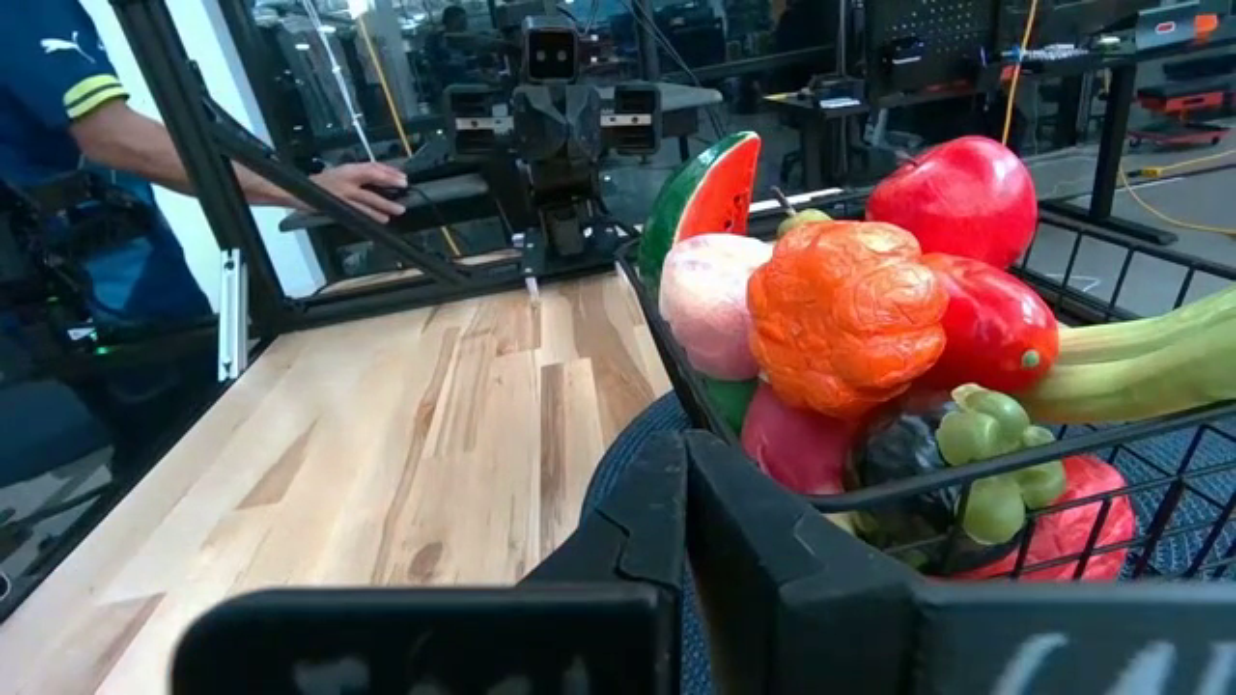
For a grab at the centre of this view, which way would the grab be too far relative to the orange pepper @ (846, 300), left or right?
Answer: left
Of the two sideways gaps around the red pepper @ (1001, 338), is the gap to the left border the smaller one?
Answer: no
